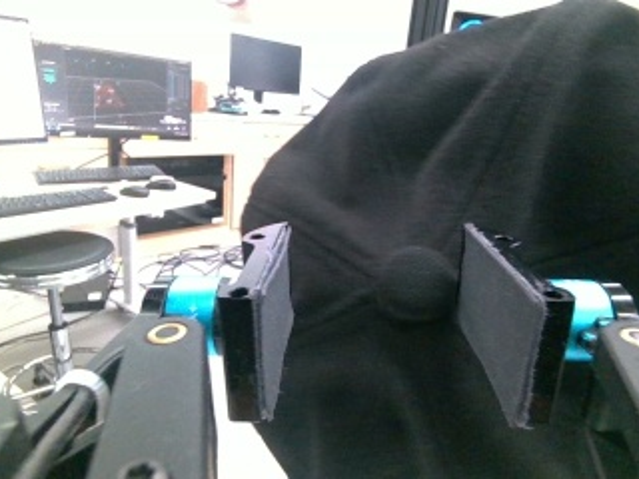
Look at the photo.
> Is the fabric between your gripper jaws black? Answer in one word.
Yes
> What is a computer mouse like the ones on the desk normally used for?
It is used to move the pointer and click on things on a computer screen.
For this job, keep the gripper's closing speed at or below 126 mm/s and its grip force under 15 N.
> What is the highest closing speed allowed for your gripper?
126 mm/s
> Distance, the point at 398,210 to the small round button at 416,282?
about 47 millimeters
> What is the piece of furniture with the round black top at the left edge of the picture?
A stool
